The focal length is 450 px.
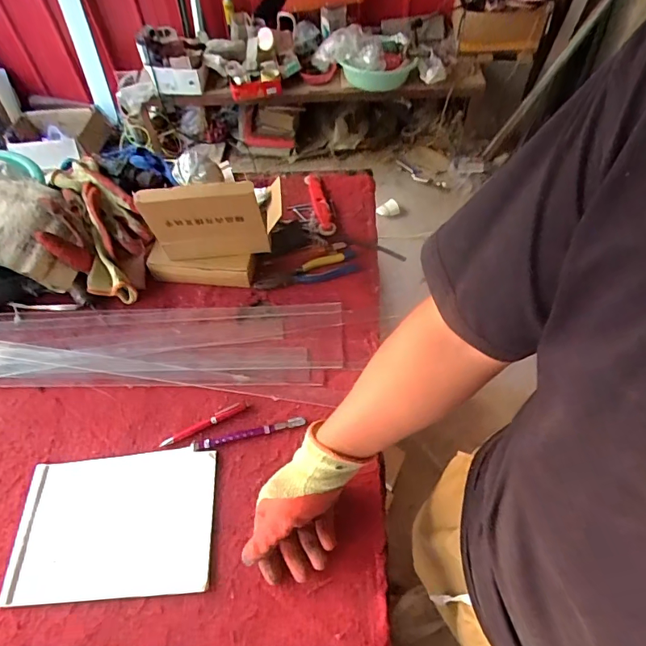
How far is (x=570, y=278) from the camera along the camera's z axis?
0.264m

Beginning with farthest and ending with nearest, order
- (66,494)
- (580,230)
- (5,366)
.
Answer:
(5,366)
(66,494)
(580,230)

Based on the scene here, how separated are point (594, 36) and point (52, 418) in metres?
2.759

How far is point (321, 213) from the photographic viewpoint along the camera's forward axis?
36.65 inches

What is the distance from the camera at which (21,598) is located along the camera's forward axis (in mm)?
571

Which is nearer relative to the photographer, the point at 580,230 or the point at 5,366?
the point at 580,230

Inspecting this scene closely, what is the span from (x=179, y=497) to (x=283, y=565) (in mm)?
175

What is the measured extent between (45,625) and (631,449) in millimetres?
668

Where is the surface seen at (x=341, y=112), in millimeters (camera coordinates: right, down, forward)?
(100, -1108, 2385)

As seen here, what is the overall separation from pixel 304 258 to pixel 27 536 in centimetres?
60.9

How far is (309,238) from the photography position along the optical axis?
891 millimetres

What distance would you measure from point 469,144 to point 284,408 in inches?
96.78

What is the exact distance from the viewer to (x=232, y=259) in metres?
0.840

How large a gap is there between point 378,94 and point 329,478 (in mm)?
2376

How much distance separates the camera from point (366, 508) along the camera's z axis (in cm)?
58.9

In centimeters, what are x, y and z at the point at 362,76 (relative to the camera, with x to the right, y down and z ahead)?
(18.8, -118.3, 217.0)

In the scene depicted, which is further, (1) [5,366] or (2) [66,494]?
(1) [5,366]

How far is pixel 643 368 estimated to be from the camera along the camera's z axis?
22.2 cm

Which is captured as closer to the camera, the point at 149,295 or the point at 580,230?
the point at 580,230

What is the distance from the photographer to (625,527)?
0.248m

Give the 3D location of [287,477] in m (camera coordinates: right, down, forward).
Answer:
(-0.044, 0.188, 0.549)

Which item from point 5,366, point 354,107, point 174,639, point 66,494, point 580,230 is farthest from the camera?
point 354,107

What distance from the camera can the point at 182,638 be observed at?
54.0 cm
